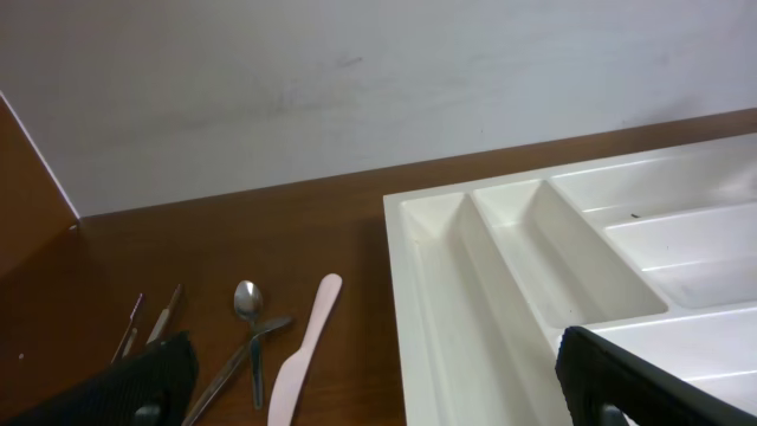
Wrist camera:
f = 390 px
1. To put the spoon at (248, 297) at the image centre by sliding the object itself, should it move left or right?
Right.
2. Reading the photo row by row from the bottom, which of the pink knife at (290, 378) or the spoon at (248, 297) would you reach first?
The pink knife.
